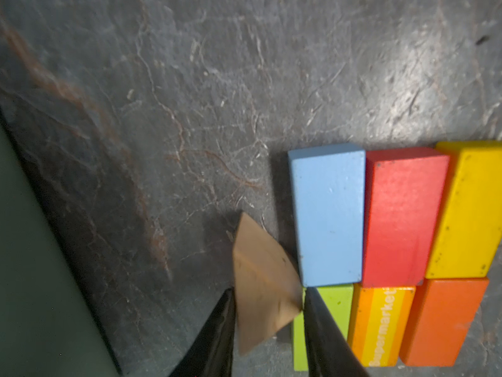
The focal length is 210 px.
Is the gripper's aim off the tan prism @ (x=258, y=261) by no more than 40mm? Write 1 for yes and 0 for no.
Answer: 1
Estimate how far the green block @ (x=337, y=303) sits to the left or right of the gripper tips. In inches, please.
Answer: It's 1.3in to the right.
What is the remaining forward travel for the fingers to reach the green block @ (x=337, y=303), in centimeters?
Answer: 0.6cm from the fingertips.
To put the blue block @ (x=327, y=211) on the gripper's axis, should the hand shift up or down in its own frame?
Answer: You'd move up.
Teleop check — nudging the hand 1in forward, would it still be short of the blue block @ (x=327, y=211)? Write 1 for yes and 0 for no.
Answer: 0
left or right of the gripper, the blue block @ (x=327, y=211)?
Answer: Right, no doubt.
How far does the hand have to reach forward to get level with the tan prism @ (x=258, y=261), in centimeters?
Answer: Something like 0.5cm.
